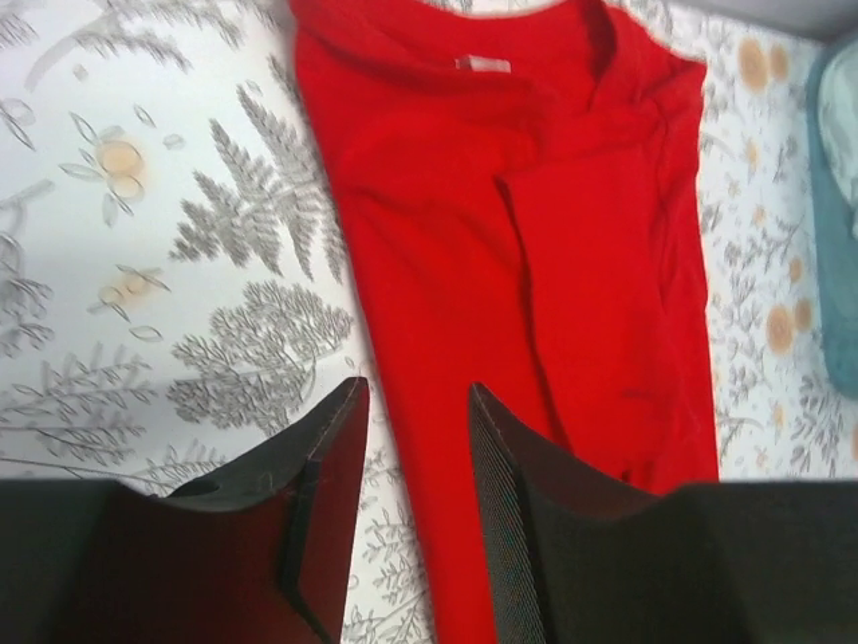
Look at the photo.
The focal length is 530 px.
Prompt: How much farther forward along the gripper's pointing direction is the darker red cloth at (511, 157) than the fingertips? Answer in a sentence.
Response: In the pointing direction, the distance still to close between the jaws and the darker red cloth is 144 millimetres.

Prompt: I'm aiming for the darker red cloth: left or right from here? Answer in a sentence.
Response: Horizontally, the darker red cloth is offset from the gripper to the right.

